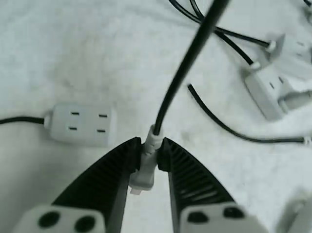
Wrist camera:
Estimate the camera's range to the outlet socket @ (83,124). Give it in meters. 0.171m.
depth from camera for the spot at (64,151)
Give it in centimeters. 18.4cm.
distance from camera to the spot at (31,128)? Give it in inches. 7.3in.
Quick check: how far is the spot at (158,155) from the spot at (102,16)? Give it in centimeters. 16.3cm.
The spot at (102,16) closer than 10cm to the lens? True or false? False.
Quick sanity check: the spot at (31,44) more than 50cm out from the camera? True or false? False.
